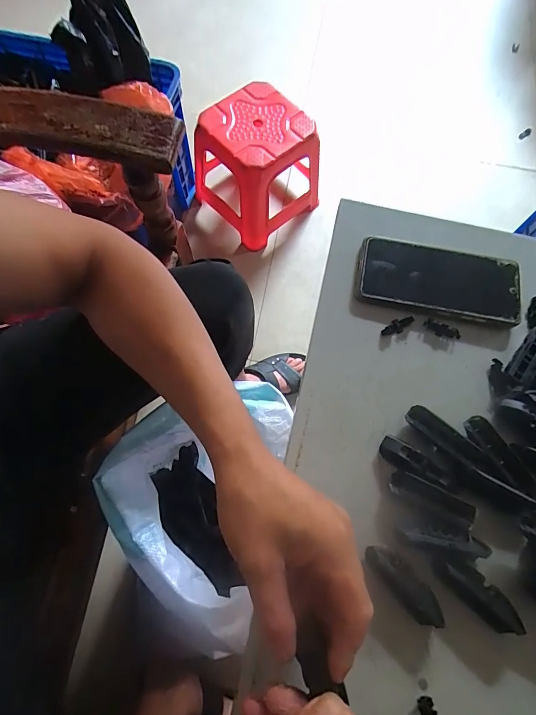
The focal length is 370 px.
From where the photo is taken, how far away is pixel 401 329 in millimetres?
370

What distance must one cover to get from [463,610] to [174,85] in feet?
3.30

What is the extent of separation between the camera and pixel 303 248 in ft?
3.38

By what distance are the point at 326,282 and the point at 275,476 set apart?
0.22 meters

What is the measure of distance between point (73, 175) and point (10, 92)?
16.5 cm

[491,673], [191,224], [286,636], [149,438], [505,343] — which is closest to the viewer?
[286,636]

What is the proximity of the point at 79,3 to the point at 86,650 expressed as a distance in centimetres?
122.9

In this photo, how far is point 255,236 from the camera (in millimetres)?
976

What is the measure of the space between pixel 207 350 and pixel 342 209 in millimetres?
242

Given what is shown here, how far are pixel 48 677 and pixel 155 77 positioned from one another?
1108 millimetres

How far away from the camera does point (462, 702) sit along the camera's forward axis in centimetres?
27.4

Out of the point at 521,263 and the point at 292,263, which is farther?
the point at 292,263

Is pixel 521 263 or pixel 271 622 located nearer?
pixel 271 622

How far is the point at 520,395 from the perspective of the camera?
1.109 ft

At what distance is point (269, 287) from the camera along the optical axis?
0.98 m

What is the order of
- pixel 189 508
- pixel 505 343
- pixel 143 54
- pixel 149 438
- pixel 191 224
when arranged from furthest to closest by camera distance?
pixel 191 224 → pixel 143 54 → pixel 189 508 → pixel 149 438 → pixel 505 343

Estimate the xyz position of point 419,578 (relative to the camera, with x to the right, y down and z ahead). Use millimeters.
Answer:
(120, 175, 290)

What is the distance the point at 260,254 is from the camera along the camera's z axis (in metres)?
1.01

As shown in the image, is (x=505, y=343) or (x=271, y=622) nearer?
(x=271, y=622)

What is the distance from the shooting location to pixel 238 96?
868mm

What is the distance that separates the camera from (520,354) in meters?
0.35

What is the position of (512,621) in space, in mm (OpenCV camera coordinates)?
(186, 201, 279)

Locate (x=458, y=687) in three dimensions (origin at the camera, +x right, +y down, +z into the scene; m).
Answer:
(0.144, 0.250, 0.277)
